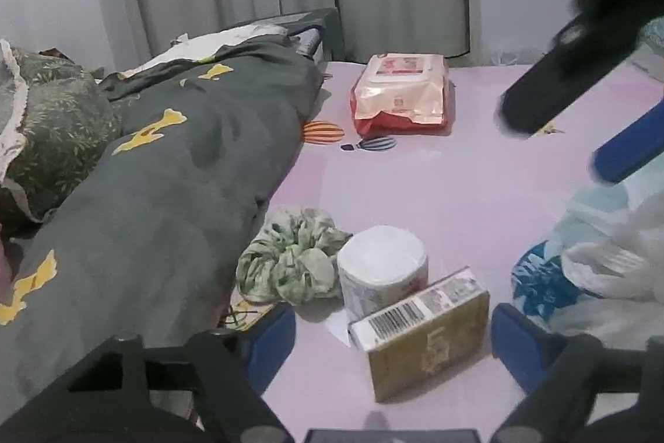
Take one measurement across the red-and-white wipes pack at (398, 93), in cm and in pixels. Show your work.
Physical size ≈ 11.5 cm
Opposite edges: (350, 97), (448, 90)
Size in the image = sqrt((448 - 350)^2 + (97 - 90)^2) = 98 px
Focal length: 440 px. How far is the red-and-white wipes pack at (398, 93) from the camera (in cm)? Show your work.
Distance = focal length * physical size / size in the image = 440 * 11.5 / 98 = 51.6 cm
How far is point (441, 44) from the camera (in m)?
2.37
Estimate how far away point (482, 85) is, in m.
0.64
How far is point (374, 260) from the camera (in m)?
0.24
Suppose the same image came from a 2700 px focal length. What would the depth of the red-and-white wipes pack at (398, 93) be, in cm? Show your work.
Distance = focal length * physical size / size in the image = 2700 * 11.5 / 98 = 316.8 cm
